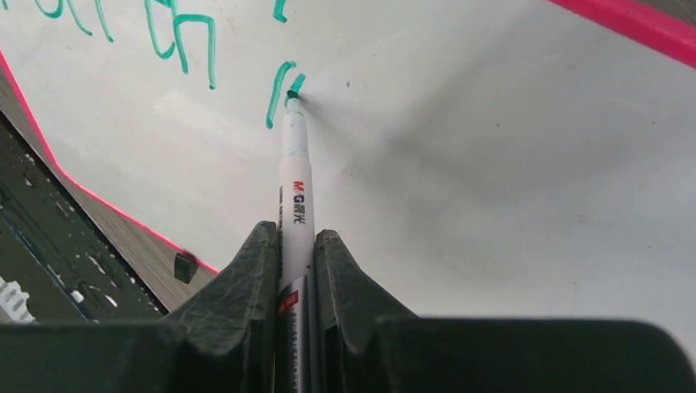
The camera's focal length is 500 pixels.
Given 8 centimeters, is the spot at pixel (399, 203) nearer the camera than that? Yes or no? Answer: no
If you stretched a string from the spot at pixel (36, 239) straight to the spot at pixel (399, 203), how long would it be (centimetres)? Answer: 37.3 centimeters
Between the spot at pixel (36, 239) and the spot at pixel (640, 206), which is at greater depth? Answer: the spot at pixel (36, 239)
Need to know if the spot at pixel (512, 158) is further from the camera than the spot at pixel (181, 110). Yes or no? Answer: no
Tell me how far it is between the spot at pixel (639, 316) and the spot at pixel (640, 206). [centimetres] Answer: 5.3 centimeters
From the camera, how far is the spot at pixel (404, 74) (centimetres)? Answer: 14.6 centimeters
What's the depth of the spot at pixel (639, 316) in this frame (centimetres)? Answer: 17.7 centimeters
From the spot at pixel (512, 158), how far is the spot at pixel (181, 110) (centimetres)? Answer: 14.3 centimeters
